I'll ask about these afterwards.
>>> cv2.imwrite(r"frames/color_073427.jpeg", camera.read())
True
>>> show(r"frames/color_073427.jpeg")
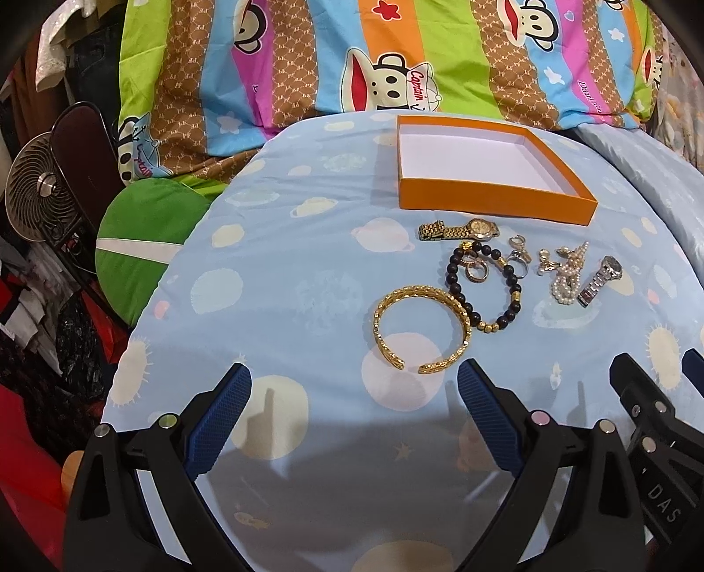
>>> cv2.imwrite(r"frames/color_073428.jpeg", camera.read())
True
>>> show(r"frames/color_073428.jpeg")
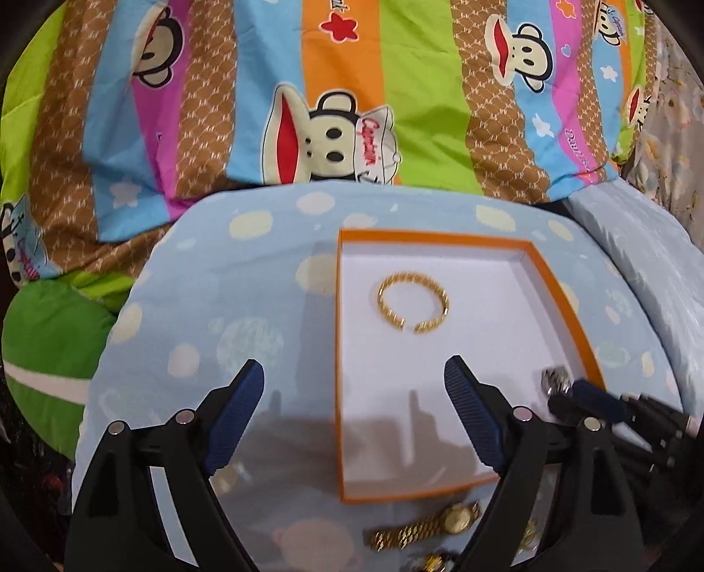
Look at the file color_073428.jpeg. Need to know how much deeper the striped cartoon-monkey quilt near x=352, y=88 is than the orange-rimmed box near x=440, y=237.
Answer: About 93 mm.
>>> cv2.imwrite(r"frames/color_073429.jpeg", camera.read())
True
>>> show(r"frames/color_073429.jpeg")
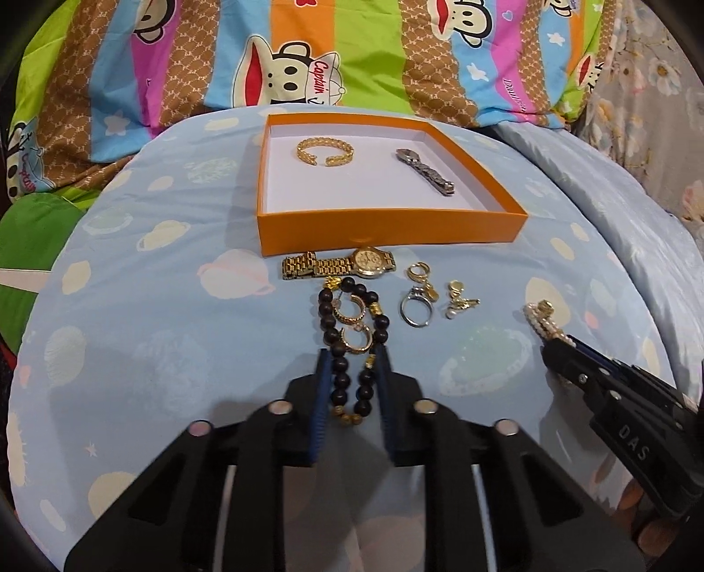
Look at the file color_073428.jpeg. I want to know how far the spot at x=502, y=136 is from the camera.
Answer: The spot at x=502, y=136 sits about 383 mm away.
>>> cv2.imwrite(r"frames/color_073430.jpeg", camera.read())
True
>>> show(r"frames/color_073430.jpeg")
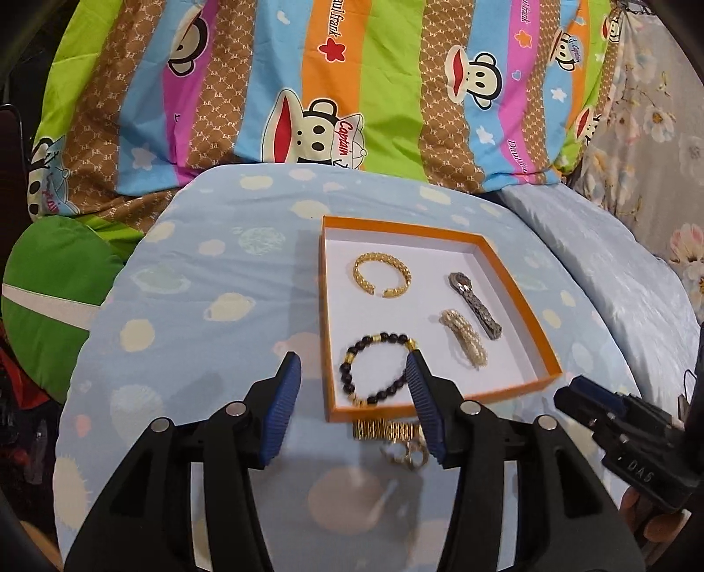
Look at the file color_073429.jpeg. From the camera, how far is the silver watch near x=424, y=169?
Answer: About 253 mm from the camera.
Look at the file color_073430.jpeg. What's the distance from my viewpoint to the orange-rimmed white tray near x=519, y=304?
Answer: Somewhere near 250 mm.
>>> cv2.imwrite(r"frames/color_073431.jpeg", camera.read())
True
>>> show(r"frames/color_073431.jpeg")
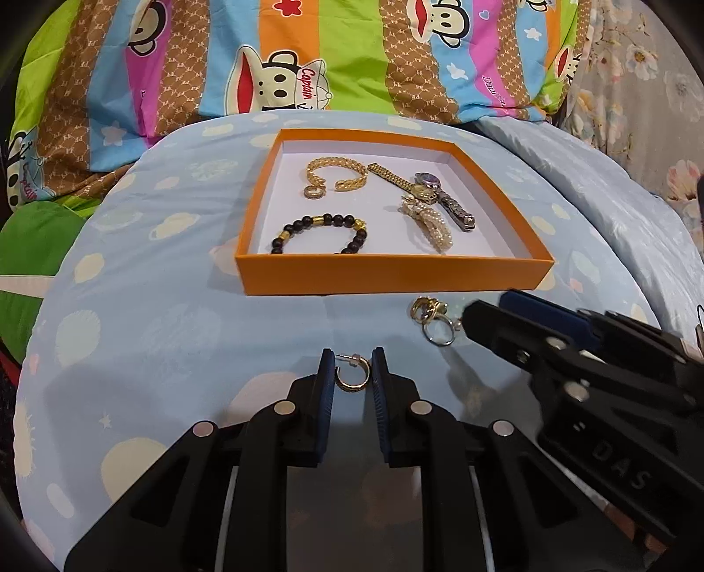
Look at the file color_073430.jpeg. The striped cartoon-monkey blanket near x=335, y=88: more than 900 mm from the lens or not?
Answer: No.
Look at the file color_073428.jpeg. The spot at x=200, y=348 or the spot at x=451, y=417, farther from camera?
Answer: The spot at x=200, y=348 is further away.
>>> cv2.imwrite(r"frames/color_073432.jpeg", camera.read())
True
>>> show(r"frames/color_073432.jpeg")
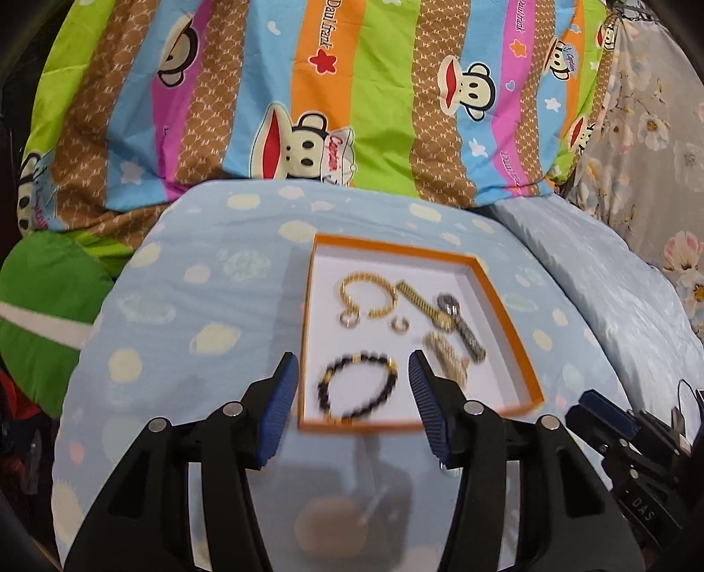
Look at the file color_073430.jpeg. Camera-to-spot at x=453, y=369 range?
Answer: I'd say 210 mm.
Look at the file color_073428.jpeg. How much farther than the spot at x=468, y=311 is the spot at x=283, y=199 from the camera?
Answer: Looks like 106 mm.
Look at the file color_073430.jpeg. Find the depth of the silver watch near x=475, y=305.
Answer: Roughly 261 mm from the viewpoint.
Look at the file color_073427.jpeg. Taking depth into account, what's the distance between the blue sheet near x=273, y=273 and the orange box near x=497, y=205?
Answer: I get 199 mm.
